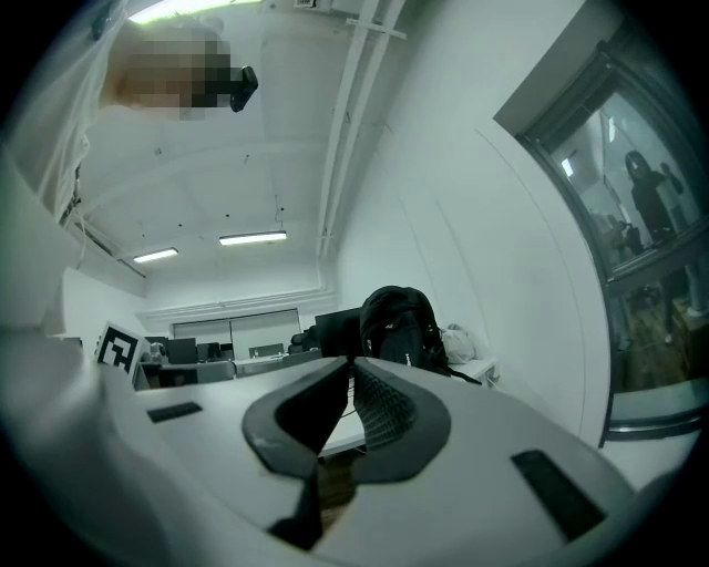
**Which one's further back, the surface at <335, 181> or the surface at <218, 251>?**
surface at <218, 251>

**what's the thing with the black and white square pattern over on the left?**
It's a printed fiducial marker, the kind that looks like an AprilTag or ArUco tag.

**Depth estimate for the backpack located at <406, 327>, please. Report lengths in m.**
0.61

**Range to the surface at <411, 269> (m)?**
1.31

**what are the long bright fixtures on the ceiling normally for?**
lighting the room

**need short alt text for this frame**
Fisheye gripper view of an office

